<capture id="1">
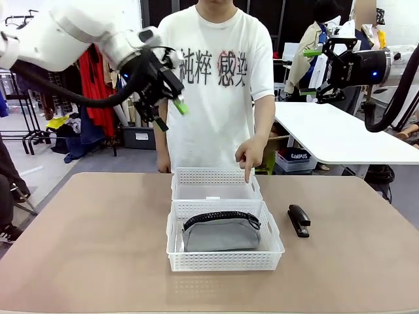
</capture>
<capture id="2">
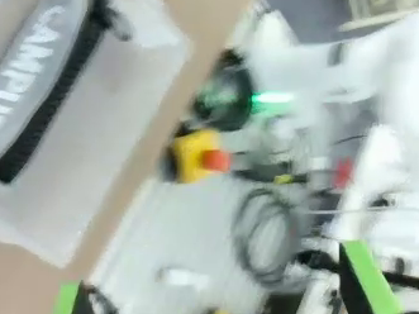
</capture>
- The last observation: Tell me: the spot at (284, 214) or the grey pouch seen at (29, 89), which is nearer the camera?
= grey pouch seen at (29, 89)
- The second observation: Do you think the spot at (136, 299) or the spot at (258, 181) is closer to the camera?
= spot at (136, 299)
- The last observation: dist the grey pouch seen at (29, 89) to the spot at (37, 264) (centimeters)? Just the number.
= 20.4
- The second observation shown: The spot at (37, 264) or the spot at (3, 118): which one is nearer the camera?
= spot at (3, 118)
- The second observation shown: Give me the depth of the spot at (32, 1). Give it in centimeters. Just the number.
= 44.8
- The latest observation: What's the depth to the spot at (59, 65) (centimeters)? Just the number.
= 38.7
